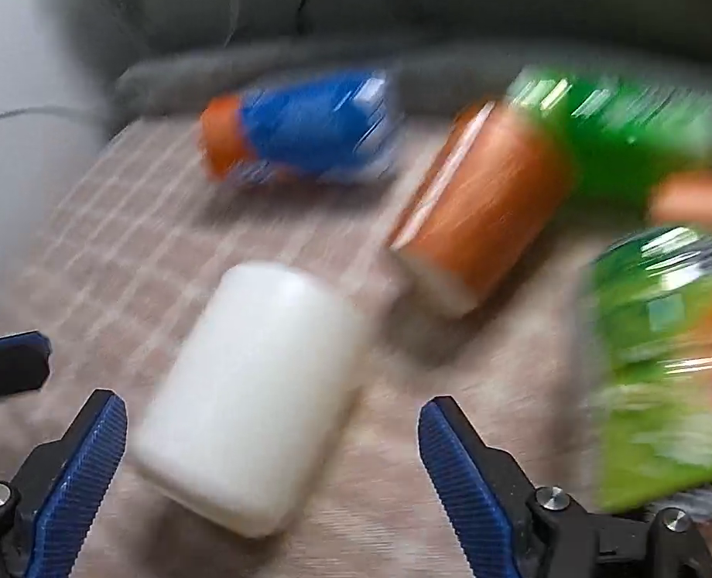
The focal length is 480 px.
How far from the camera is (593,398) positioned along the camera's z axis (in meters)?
0.14

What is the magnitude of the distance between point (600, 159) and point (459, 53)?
0.429ft

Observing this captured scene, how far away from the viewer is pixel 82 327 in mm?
273

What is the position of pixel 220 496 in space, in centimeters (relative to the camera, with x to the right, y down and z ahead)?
(-4.1, 6.7, 13.8)

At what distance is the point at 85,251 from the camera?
32.4 centimetres

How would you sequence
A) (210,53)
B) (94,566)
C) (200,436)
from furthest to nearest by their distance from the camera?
(210,53), (94,566), (200,436)

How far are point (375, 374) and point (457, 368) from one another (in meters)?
0.04

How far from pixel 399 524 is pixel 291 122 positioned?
213mm

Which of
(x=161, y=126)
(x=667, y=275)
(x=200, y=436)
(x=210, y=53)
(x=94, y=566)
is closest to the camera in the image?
(x=667, y=275)

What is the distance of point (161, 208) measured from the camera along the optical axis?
1.093 ft

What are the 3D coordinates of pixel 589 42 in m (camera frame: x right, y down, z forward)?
(0.158, -0.153, 0.252)

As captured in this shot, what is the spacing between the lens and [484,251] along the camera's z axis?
0.612ft

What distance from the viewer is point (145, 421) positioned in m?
0.15

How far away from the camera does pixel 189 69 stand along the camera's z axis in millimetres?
384

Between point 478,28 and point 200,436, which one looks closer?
point 200,436

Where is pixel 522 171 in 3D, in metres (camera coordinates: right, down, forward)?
(0.072, -0.048, 0.189)

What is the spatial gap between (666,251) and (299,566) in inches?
6.76

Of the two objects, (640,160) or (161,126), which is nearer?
(640,160)

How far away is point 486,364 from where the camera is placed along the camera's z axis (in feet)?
0.68

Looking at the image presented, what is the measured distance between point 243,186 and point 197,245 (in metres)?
0.06

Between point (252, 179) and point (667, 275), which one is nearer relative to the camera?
point (667, 275)

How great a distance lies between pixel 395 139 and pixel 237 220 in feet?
0.37

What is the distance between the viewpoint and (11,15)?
1.152 feet
